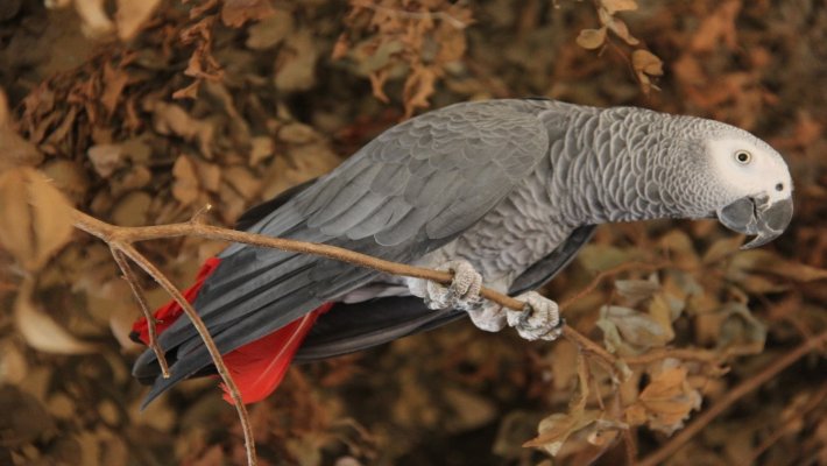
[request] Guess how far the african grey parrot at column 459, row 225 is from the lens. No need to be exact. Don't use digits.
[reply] six hundred twenty-eight millimetres
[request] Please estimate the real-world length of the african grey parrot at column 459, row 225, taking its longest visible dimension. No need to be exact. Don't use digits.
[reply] three hundred twenty-eight millimetres
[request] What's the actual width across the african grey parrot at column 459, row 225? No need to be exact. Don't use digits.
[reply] one hundred twelve millimetres
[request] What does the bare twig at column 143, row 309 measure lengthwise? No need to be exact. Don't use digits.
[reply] sixty millimetres
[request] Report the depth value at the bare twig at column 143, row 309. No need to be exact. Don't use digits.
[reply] five hundred fifty-one millimetres
